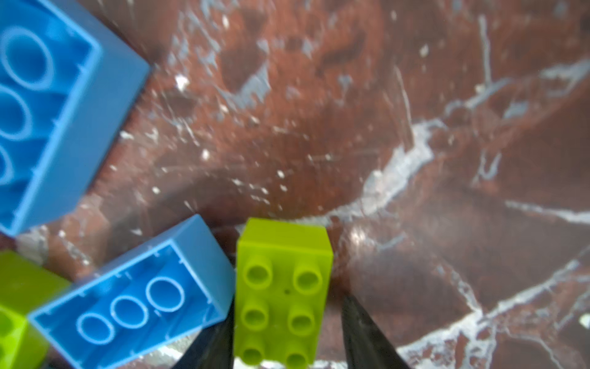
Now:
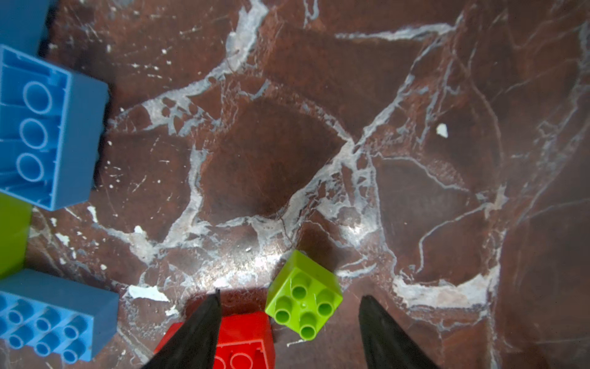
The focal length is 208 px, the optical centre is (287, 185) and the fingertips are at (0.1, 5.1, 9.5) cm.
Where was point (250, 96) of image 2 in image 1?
[377, 246]
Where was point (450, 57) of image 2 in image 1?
out of view
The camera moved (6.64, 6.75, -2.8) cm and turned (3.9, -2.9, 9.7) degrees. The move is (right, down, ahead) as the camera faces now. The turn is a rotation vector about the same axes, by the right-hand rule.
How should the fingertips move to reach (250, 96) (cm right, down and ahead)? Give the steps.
Match in image 1: (377, 246)
Lens distortion: small
Corrected for the turn = (377, 246) rotated by (-3.9, 2.9, -9.7) degrees = (402, 246)
Disparity in x = 402 - 250 = 152 px
Pixels from centre = 402 - 287 = 115 px
Depth = (focal length * move right - pixels from centre * move ahead) / disparity = (208 * 6.64 - 115 * (-2.8)) / 152 = (1381.12 - (-322)) / 152 = 1703.12 / 152 = 11.2 cm
Right of the camera ≈ -2.0 cm
Down from the camera ≈ -4.5 cm
Offset = (right, down, depth) - fingertips = (-2.0, -4.5, 11.2) - (0.1, 5.1, 9.5) = (-2.1, -9.6, 1.7) cm
Would closing now pinch that exact spot? no
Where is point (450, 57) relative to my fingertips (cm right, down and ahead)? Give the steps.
Match in image 1: out of view, so can't triangulate
Estimated depth ≈ 10.5 cm
Right of the camera ≈ 8.2 cm
Down from the camera ≈ -6.1 cm
Offset = (right, down, depth) - fingertips = (8.2, -6.1, 10.5) - (0.1, 5.1, 9.5) = (8.1, -11.2, 1.0) cm
Would closing now pinch that exact spot? no
